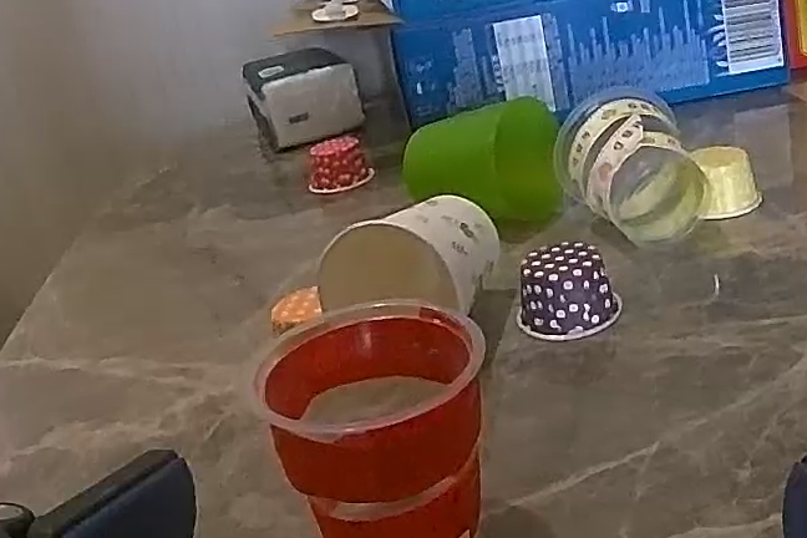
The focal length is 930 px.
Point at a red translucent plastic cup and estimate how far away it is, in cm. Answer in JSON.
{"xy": [387, 480], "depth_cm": 26.4}
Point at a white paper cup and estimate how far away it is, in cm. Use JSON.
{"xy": [436, 249], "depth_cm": 39.4}
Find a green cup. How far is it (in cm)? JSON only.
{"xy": [491, 155], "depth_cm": 51.7}
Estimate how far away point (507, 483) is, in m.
0.33
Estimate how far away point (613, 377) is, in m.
0.38
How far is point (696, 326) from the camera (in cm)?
40.6
